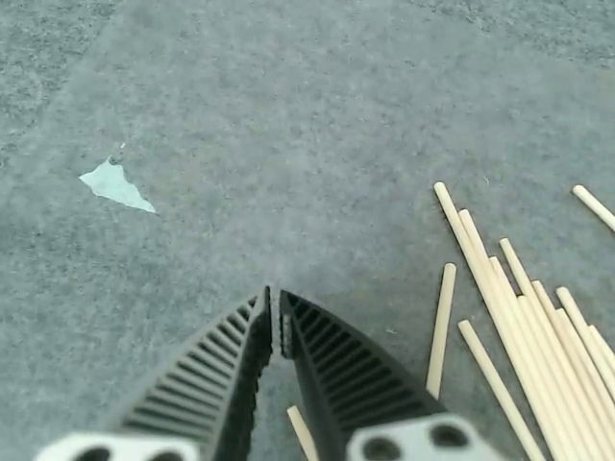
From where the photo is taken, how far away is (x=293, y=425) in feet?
0.51

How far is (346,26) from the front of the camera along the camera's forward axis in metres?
0.22

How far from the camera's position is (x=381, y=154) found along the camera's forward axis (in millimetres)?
199

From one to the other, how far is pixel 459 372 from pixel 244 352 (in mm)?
111

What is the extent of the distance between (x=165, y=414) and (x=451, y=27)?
22.6cm

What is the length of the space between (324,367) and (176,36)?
0.17 meters

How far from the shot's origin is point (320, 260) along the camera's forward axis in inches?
7.06

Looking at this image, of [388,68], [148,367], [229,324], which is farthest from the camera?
[388,68]

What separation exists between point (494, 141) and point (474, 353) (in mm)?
101

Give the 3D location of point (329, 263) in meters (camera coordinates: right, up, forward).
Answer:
(0.012, -0.015, 0.180)

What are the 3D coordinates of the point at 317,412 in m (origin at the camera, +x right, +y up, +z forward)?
(0.004, -0.038, 0.090)

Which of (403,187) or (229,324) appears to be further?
(403,187)

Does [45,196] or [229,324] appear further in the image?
[45,196]

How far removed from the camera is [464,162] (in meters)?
0.20

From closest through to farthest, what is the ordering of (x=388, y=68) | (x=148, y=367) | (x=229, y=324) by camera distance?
(x=229, y=324) < (x=148, y=367) < (x=388, y=68)

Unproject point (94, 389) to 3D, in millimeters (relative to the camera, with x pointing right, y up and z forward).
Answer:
(-70, -56, 150)

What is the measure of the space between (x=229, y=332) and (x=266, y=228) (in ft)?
0.25

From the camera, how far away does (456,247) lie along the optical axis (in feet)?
0.63

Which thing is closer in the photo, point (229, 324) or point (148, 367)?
point (229, 324)

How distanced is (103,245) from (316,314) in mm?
93

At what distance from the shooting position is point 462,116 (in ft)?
0.70

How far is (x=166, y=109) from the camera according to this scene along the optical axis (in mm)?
186

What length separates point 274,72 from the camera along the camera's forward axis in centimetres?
20.1
